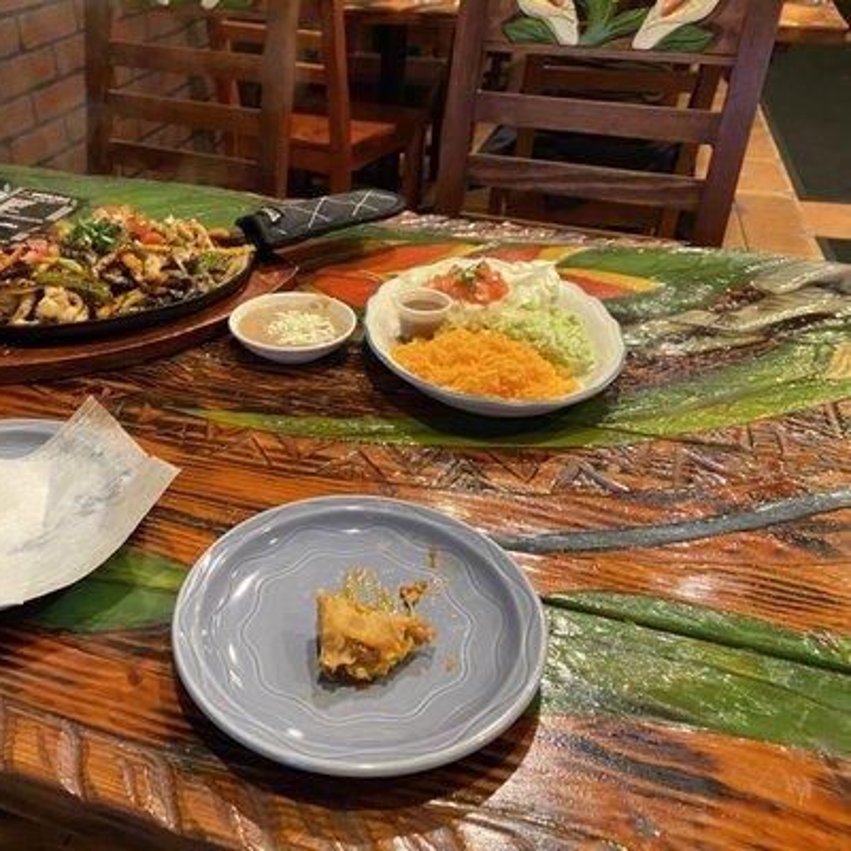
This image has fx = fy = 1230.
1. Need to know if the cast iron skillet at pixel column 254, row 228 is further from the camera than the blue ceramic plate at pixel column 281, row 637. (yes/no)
Yes
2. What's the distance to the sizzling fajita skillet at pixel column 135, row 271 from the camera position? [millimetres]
~1032 mm
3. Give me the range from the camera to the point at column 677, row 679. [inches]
~27.9 in
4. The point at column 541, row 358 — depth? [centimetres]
~93.8 cm
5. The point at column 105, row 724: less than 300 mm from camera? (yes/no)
No
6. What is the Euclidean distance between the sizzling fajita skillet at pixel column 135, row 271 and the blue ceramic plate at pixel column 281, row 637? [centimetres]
~41.4 cm
